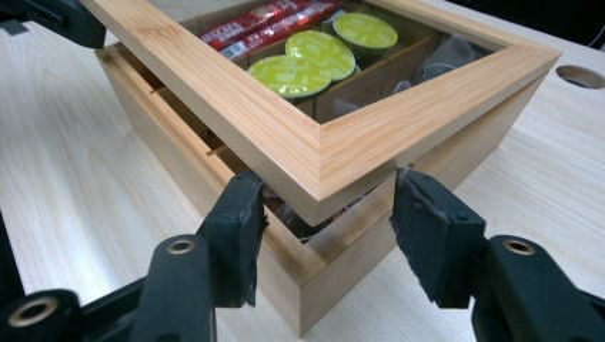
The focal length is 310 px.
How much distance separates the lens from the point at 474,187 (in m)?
0.238

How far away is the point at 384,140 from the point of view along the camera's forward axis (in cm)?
9.7

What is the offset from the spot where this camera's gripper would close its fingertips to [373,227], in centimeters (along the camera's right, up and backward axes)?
(2.1, -1.7, -1.6)

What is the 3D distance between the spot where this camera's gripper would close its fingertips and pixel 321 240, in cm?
2.3

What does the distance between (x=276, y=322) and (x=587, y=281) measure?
0.629 ft

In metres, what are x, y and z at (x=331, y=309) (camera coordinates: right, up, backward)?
(0.017, -0.080, -0.177)

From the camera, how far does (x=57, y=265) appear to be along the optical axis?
0.192 meters

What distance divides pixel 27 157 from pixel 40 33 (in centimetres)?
24.8

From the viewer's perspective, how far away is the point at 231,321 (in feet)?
0.563

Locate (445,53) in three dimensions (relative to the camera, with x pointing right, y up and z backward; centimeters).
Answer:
(10.4, 8.5, -22.2)

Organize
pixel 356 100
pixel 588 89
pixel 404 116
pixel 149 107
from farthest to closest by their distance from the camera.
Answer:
pixel 588 89, pixel 356 100, pixel 149 107, pixel 404 116

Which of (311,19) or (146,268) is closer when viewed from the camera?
(146,268)

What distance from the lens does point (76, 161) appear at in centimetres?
25.0

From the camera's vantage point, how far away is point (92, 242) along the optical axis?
202mm

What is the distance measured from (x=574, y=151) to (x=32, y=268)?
0.416m

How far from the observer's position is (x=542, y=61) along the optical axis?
0.186m

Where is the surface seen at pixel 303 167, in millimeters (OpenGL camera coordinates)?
(0, 1, -86)

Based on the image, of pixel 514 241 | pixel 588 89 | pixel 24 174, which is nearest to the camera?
pixel 514 241

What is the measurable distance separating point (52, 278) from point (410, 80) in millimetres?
270

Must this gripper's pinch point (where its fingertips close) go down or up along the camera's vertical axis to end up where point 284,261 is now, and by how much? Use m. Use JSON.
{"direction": "down", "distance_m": 0.028}

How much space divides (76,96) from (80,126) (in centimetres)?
5.3

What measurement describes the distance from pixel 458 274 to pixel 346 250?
55 millimetres

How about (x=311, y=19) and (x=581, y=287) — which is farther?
(x=311, y=19)

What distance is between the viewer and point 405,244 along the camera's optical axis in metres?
0.088

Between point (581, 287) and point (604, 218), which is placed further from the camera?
point (604, 218)

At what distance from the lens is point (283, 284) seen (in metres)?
0.129

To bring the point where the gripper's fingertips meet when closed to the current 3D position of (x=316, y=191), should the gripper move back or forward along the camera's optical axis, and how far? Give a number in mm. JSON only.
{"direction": "back", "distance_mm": 32}
